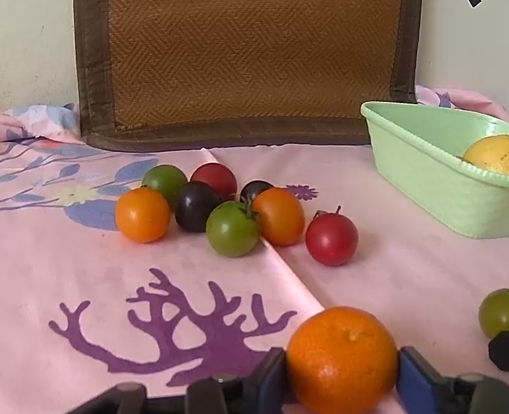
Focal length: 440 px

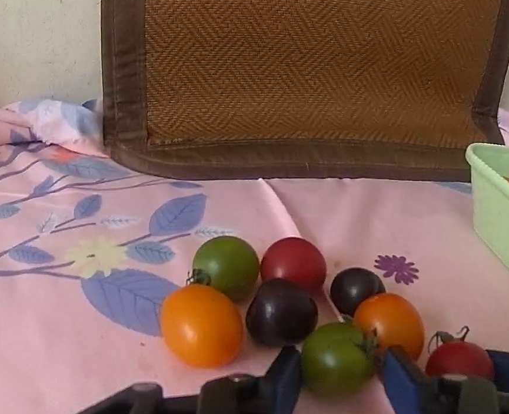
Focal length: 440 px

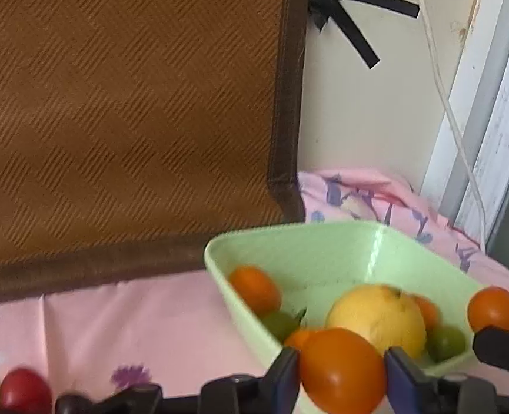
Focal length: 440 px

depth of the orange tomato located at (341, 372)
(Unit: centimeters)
13.4 centimetres
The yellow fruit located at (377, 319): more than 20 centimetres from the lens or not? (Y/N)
Y
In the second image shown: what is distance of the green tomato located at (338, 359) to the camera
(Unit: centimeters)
13.9 centimetres
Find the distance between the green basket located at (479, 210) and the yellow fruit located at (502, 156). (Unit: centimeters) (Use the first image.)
5.7 centimetres
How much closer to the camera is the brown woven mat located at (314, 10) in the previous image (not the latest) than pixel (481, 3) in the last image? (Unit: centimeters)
16.9 centimetres
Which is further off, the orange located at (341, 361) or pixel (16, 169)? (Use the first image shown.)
pixel (16, 169)
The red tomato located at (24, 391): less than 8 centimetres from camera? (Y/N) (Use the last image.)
N
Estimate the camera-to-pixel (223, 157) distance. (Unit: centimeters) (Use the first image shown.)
36.3 centimetres
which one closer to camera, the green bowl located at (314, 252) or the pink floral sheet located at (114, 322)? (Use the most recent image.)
the pink floral sheet
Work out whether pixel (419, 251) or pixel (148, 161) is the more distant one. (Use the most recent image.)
pixel (148, 161)
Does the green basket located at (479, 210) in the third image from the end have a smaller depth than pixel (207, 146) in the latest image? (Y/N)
Y
